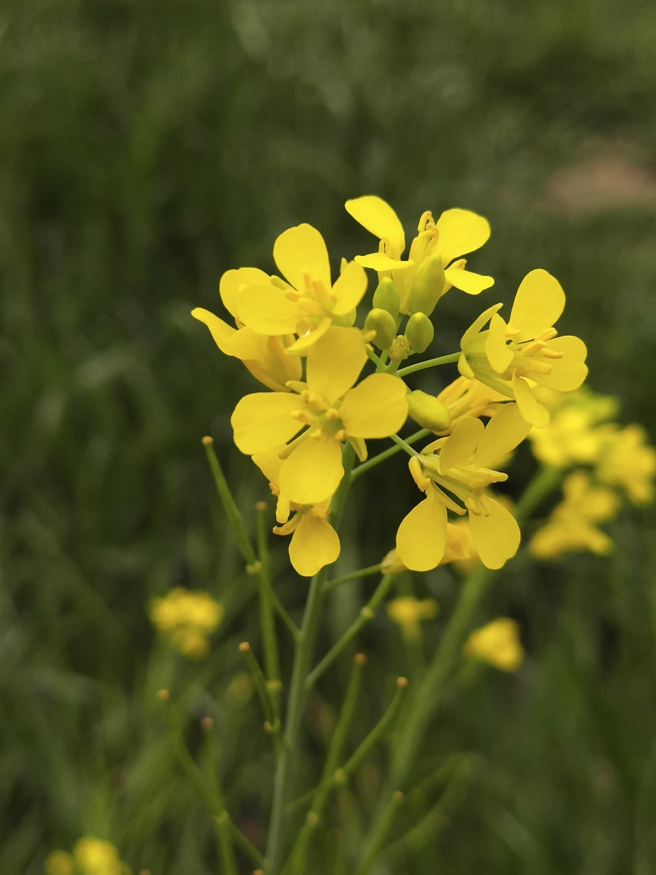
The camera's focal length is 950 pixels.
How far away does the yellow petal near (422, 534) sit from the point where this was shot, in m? ~0.091 m
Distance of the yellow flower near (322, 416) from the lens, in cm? ~9.1 cm
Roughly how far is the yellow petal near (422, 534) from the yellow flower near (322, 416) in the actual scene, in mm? ~15 mm
